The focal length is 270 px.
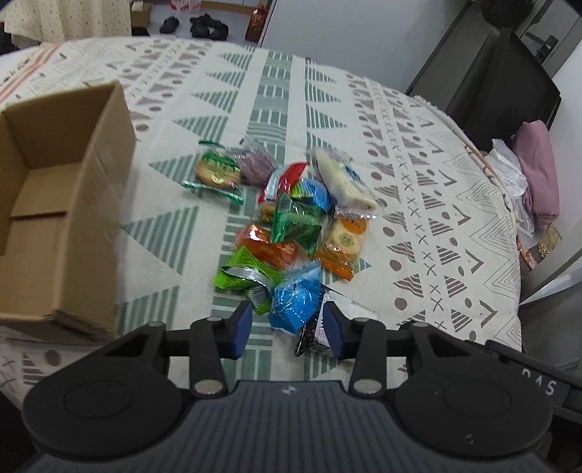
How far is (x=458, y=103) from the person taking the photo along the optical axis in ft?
1.733

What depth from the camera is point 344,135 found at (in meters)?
0.377

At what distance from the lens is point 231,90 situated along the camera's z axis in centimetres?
36.9

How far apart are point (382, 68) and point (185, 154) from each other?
1497 millimetres

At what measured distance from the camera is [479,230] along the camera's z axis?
0.359 m

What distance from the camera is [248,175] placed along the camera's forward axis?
26.4 centimetres

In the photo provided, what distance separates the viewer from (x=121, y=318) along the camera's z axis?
0.175 meters

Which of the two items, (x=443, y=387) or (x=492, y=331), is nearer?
(x=443, y=387)

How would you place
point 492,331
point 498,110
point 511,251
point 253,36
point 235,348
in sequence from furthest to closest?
point 253,36
point 498,110
point 511,251
point 492,331
point 235,348

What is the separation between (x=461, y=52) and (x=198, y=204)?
147.5cm

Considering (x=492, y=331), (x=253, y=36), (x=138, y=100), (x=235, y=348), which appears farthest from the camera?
(x=253, y=36)

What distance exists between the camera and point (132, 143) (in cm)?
20.8

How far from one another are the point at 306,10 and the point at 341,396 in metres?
1.565

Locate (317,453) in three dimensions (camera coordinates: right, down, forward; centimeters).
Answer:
(0.6, 4.0, 3.9)

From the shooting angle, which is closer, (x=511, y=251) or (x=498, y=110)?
(x=511, y=251)

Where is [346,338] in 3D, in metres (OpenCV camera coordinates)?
(0.022, 0.036, 0.096)

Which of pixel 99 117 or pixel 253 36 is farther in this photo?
pixel 253 36

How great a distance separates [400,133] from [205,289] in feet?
1.386

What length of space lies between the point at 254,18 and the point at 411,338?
6.225 ft

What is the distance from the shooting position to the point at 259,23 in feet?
4.262

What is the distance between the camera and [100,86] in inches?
6.10

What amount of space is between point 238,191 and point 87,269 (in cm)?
16.7

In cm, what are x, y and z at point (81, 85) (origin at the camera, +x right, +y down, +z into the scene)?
(-34.7, -26.1, 29.4)
